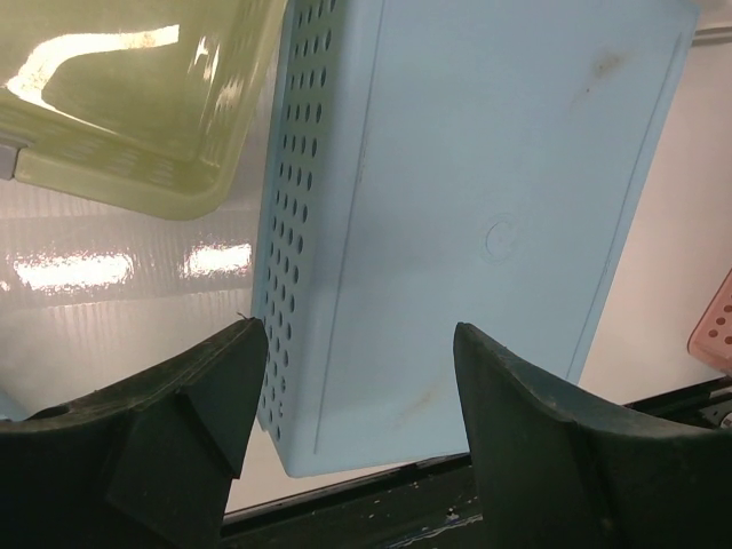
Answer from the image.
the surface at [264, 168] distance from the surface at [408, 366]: 13.6 cm.
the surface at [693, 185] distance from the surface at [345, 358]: 37.5 cm.
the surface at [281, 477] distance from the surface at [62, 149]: 26.0 cm.
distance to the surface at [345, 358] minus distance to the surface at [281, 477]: -11.4 cm.
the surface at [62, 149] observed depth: 16.8 cm.
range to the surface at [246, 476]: 31.8 cm.
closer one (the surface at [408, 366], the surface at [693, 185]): The surface at [408, 366].
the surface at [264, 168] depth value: 25.5 cm.
